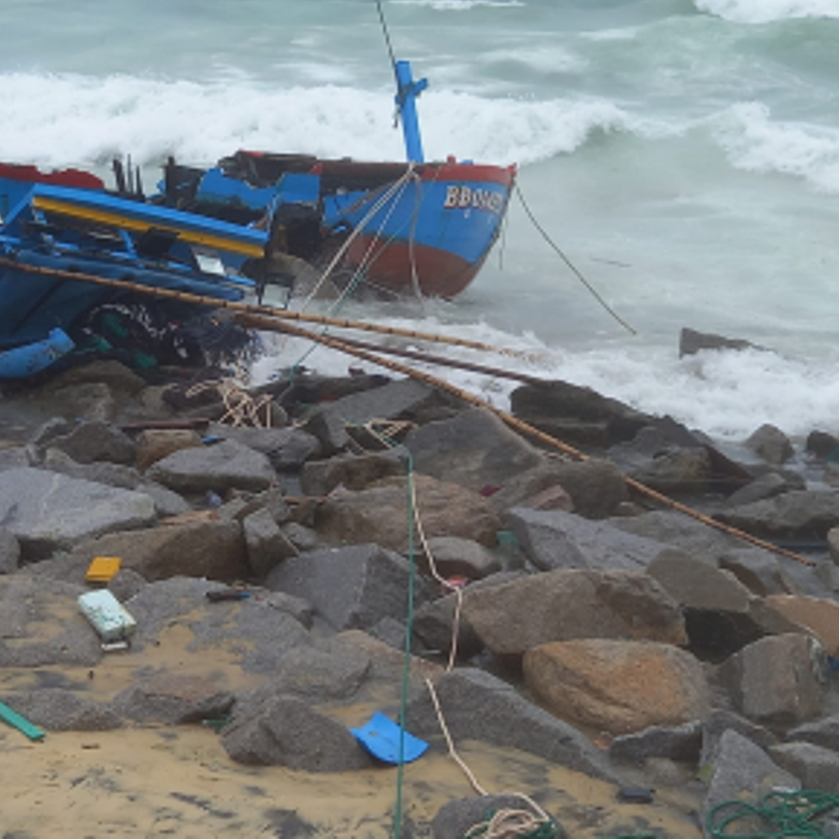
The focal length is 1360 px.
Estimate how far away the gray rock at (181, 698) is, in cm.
405.5
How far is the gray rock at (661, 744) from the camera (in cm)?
410.2
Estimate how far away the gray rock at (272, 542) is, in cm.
537.1
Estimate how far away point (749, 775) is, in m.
3.76
